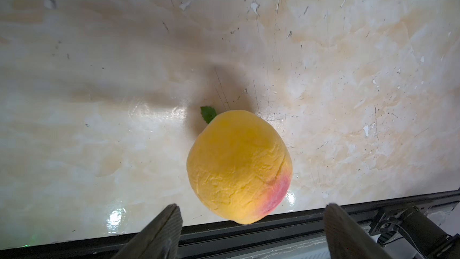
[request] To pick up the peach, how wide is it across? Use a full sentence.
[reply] The real width of the peach is roughly 6.9 cm.
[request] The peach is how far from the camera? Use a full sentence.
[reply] From the lens, the peach is about 10.6 cm away.
